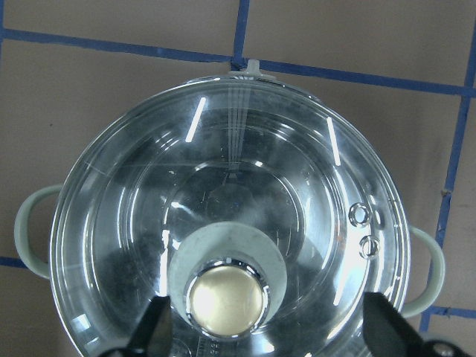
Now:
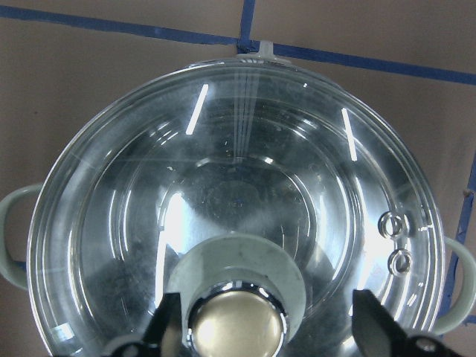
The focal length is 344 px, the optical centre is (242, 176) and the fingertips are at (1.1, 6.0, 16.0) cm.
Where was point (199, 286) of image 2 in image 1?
[195, 265]
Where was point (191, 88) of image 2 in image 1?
[188, 101]
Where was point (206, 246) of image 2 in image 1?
[201, 232]
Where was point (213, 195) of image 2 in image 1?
[210, 196]
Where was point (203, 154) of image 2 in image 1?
[201, 159]
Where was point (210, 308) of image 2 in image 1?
[203, 280]
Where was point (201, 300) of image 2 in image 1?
[197, 273]
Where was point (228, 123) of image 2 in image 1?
[223, 131]
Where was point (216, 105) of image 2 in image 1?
[211, 116]
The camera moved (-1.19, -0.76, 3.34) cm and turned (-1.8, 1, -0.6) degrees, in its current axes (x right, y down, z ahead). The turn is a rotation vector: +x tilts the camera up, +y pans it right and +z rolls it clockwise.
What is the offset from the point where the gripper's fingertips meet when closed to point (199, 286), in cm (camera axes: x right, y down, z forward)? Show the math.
Match in image 1: (195, 265)
Lens distortion: small
Corrected for the turn = (195, 265) rotated by (1.8, -1, 0.6) degrees = (188, 253)
Shift in y = 253 - 286 = -33 px
Pixels from centre = 253 - 176 = 77 px
Depth = (focal length · move down - pixels from centre · move ahead) / shift = (344 · (-0.76) - 77 · 3.34) / (-33) = (-261.44 - 257.18) / (-33) = -518.62 / (-33) = 15.7 cm
Right of the camera = (x - centre x) · depth / focal length = (199 - 242) · 15.7 / 344 = -2.0 cm
Down from the camera = (y - centre y) · depth / focal length = (286 - 176) · 15.7 / 344 = 5.0 cm
Offset = (right, down, depth) - fingertips = (-2.0, 5.0, 15.7) - (1.1, 6.0, 16.0) = (-3.1, -1.0, -0.3) cm
Between the fingers? maybe
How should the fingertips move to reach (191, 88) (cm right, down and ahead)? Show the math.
Match in image 1: (188, 101)
Lens distortion: small
Corrected for the turn = (188, 101) rotated by (1.8, -1, 0.6) degrees = (182, 89)
Shift in x = 182 - 191 = -9 px, too small to triangulate
Depth by eye ≈ 19.5 cm
Right of the camera = (x - centre x) · depth / focal length = (191 - 242) · 19.5 / 344 = -2.9 cm
Down from the camera = (y - centre y) · depth / focal length = (88 - 176) · 19.5 / 344 = -5.0 cm
Offset = (right, down, depth) - fingertips = (-2.9, -5.0, 19.5) - (1.1, 6.0, 16.0) = (-4.0, -11.0, 3.5) cm
Between the fingers? no
